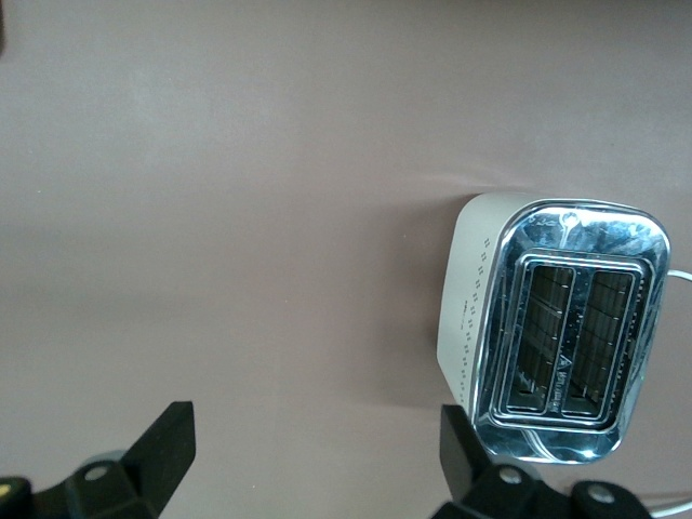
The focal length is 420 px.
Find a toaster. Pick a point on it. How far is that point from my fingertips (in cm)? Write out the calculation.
Where the fingertips would meet: pixel (321, 414), depth: about 16.4 cm
Toaster: pixel (556, 280), depth: about 36.7 cm
Ahead = object depth - fingertip depth = 36.7 - 16.4 = 20.3 cm
Right of the fingertips: about 19.4 cm
Down from the fingertips: about -4.3 cm
Total distance = sqrt(ahead^2 + right^2 + down^2) = sqrt(20.3^2 + 19.4^2 + (-4.3)^2) = 28.4 cm
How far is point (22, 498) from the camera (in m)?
0.099
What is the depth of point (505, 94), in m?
0.496
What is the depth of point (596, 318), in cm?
39.5
